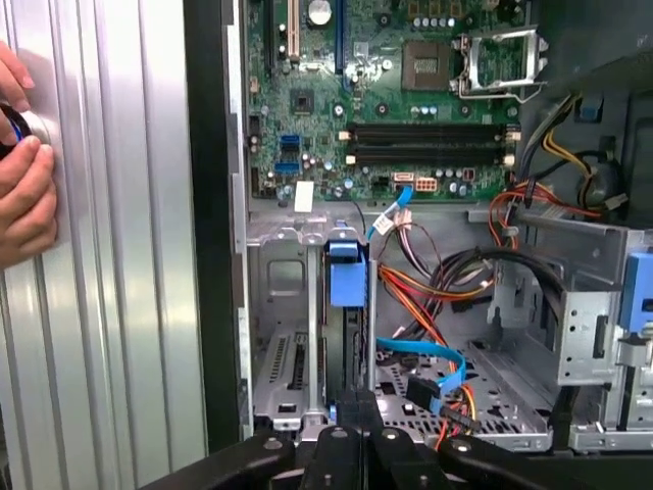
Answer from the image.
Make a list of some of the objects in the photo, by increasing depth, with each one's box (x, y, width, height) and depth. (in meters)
blue flat cable: [376, 338, 90, 76]; 0.218 m
open metal computer case: [225, 1, 428, 452]; 0.251 m
blue flat cable: [366, 186, 47, 55]; 0.330 m
orange and black wire: [488, 183, 113, 66]; 0.338 m
black memory module slot: [348, 124, 158, 22]; 0.358 m
green motherboard: [246, 0, 279, 201]; 0.359 m
corrugated metal panel: [0, 0, 206, 490]; 0.420 m

